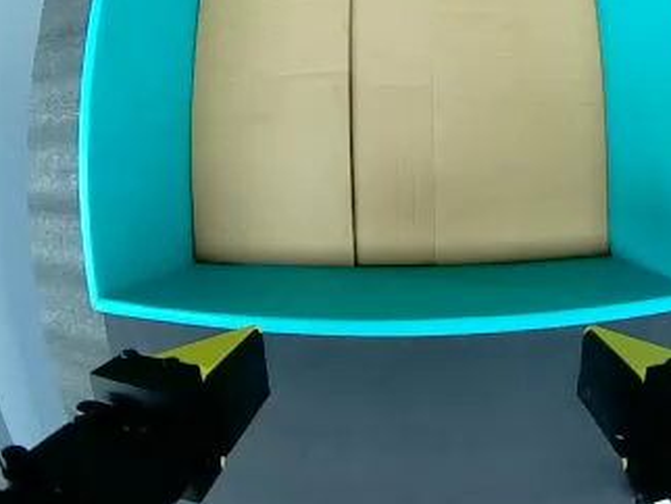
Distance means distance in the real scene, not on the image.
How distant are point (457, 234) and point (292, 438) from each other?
0.25 metres

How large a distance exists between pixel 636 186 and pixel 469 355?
0.19 m

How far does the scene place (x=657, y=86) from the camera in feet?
0.68

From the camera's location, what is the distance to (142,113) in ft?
0.96

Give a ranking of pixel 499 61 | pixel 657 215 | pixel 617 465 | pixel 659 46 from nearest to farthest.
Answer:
pixel 659 46 → pixel 657 215 → pixel 499 61 → pixel 617 465

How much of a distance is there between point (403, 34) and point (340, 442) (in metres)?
0.37

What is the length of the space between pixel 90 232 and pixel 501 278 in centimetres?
27.3

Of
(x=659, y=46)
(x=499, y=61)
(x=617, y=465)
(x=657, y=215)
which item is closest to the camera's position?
(x=659, y=46)

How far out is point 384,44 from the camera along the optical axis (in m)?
0.32

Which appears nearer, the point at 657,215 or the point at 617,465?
the point at 657,215

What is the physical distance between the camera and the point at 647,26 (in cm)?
20.4

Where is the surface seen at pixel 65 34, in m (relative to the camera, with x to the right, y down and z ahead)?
(-0.323, -0.219, 0.388)

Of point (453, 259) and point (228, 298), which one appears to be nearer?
point (228, 298)

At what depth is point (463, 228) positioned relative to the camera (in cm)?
33.4

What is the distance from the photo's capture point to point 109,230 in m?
0.26

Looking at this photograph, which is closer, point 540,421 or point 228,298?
point 228,298

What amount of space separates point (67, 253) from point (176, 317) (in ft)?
0.93

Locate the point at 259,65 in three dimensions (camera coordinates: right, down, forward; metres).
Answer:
(-0.068, -0.151, 0.341)

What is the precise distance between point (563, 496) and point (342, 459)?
23.1 cm

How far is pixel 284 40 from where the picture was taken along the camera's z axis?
0.33 m

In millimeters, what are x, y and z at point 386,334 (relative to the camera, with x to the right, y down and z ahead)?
(25, 42, 220)

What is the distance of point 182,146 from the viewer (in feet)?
1.16

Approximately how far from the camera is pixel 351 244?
35.0cm
